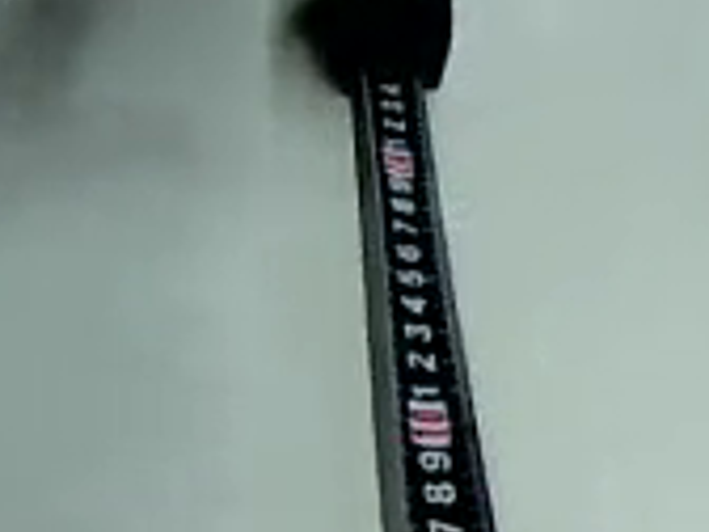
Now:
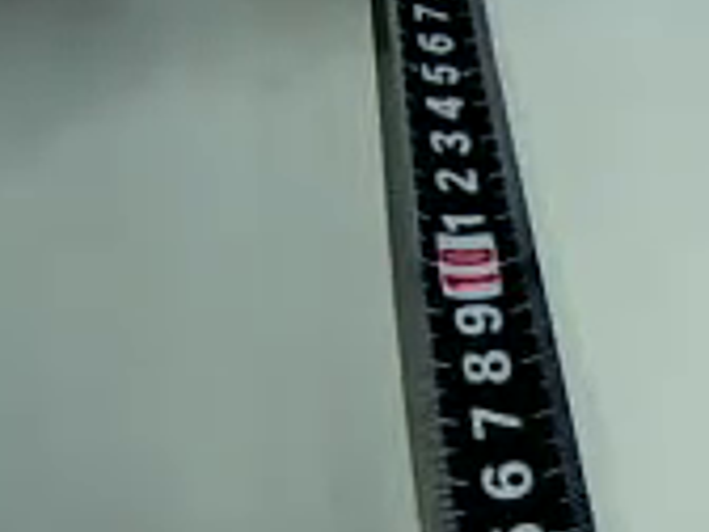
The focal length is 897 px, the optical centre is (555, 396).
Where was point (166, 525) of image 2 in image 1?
[199, 466]
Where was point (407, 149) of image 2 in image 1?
[377, 236]
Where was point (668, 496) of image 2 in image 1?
[534, 463]
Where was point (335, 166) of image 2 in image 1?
[323, 245]
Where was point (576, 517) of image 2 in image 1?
[475, 461]
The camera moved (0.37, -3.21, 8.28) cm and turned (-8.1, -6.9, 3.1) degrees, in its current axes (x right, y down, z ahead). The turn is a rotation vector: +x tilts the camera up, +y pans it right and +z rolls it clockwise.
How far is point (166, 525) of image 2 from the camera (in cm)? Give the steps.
Same point in image 1: (199, 466)
Lens distortion: too large to triangulate
Depth by eye ≈ 14.6 cm
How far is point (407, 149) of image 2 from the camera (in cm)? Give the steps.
Same point in image 1: (377, 236)
Lens distortion: too large to triangulate
Depth by eye ≈ 16.1 cm
